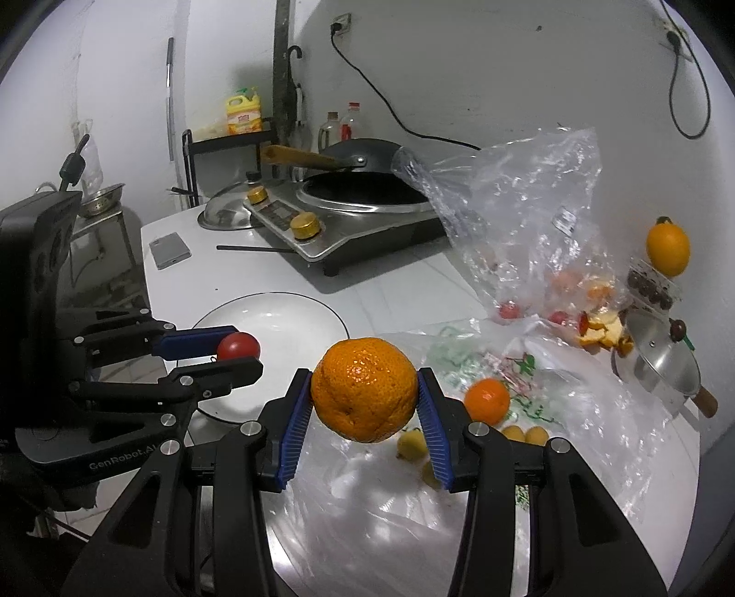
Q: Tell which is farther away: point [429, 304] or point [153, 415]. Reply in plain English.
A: The farther one is point [429, 304].
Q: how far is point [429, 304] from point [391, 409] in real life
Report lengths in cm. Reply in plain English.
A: My estimate is 29.7cm.
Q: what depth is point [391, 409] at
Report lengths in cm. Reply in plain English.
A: It's 9.6cm away.
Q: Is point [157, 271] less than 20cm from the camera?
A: No.
